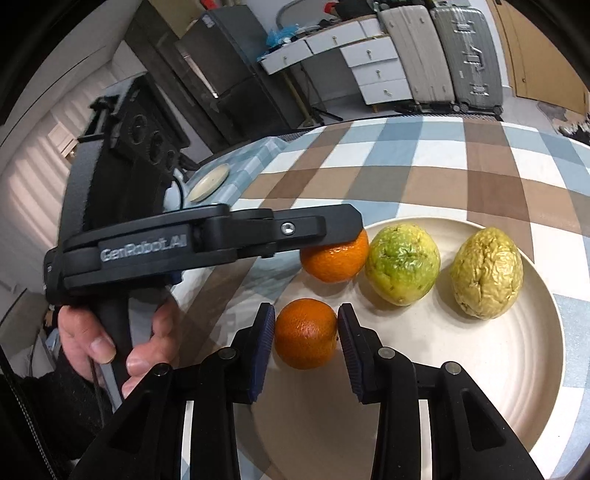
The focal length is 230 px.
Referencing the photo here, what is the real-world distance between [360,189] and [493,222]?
150 millimetres

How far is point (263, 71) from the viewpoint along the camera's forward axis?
1418 millimetres

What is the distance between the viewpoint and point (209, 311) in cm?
23.7

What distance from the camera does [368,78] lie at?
3.884ft

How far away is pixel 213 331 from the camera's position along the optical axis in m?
0.22

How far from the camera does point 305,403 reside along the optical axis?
0.12m

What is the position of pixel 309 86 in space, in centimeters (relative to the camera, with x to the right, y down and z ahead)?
(3.3, -155.7, 166.5)

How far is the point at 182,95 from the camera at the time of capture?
1885mm

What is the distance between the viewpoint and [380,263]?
12.3 centimetres

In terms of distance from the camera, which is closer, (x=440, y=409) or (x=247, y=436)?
(x=440, y=409)

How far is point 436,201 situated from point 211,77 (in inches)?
95.15

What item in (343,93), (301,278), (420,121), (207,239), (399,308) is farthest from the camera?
(343,93)

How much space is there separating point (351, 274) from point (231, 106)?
243.4cm

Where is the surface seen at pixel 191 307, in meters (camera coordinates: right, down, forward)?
(-0.147, 0.066, 0.259)

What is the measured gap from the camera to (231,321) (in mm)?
214

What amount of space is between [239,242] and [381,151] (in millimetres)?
262

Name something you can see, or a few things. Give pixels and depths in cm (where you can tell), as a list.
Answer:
- plate (516, 369)
- green fruit (403, 264): 11.6 cm

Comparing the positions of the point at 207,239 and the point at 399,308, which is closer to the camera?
the point at 207,239
